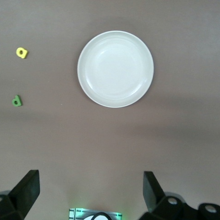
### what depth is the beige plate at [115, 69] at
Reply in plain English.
Close to 480 millimetres.

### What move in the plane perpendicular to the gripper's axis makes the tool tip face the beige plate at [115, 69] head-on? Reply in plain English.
44 millimetres right and 134 millimetres up, roughly.

